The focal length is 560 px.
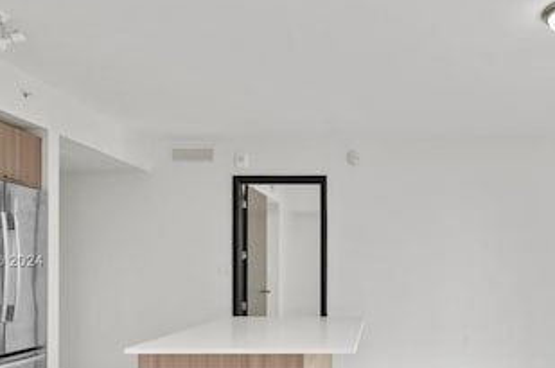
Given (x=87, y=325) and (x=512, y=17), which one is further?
(x=87, y=325)

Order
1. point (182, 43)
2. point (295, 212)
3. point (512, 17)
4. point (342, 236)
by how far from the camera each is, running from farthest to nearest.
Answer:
point (295, 212), point (342, 236), point (182, 43), point (512, 17)

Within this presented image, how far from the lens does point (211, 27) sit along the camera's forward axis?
344cm

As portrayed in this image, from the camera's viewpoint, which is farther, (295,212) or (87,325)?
(295,212)

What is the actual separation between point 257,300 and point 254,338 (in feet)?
13.5

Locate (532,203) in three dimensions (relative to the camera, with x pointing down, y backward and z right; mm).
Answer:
(188, -5608, 2700)

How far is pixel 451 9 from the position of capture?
116 inches

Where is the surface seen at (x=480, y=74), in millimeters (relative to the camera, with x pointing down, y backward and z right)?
(-767, -3862, 1420)

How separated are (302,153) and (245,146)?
0.61m

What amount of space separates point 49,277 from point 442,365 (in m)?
3.73

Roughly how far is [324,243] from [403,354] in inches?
57.1

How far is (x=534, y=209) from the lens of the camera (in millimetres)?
5597

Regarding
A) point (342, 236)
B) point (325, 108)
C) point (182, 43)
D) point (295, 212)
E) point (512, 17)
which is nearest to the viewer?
point (512, 17)

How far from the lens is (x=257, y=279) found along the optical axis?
22.1 feet

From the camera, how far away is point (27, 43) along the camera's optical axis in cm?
390

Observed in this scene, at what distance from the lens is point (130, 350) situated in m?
2.26

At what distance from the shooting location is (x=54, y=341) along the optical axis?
459 cm

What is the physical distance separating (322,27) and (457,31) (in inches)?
30.0

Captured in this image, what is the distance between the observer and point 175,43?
3721 mm

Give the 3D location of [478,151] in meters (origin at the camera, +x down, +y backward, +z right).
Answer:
(-0.35, -5.79, 2.14)

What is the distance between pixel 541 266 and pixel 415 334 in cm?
153

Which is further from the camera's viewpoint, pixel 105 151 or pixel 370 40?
pixel 105 151

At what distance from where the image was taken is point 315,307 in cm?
954
